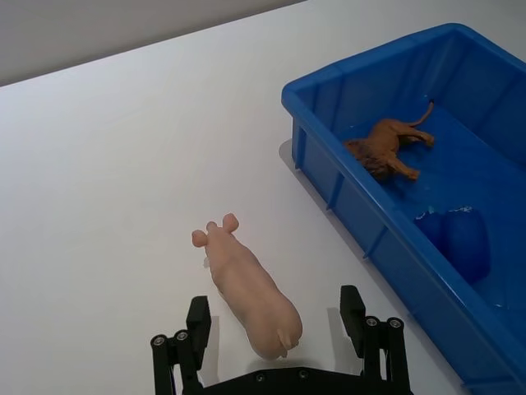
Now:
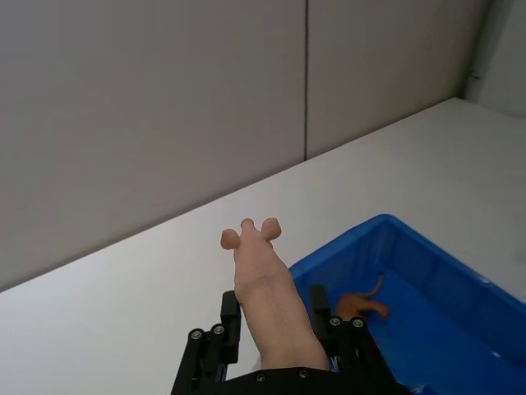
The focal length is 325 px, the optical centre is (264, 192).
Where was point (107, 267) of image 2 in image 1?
[103, 79]
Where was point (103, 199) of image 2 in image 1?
out of view
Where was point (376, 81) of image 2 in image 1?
out of view
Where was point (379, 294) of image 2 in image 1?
[423, 128]
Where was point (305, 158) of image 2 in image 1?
out of view
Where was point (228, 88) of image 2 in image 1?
out of view
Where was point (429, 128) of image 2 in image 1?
out of view
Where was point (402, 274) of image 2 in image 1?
[455, 109]
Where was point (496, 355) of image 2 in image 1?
out of view
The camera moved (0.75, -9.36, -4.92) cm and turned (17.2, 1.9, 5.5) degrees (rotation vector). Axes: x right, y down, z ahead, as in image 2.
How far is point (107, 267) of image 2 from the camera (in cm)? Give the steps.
In image 1: (103, 79)
Lens distortion: small
Corrected for the turn = (103, 79) rotated by (-17.2, -1.9, -5.5) degrees = (92, 195)
Disparity in y = 195 - 267 = -72 px
Pixels from centre = 195 - 192 = 3 px
Depth = (focal length × move down - pixels from centre × move ahead) / disparity = (325 × (-9.36) - 3 × (-4.92)) / (-72) = (-3042 - (-14.76)) / (-72) = -3027.24 / (-72) = 42.0 cm
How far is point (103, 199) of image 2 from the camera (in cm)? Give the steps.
In image 1: out of view, so can't triangulate
Depth ≈ 42.0 cm
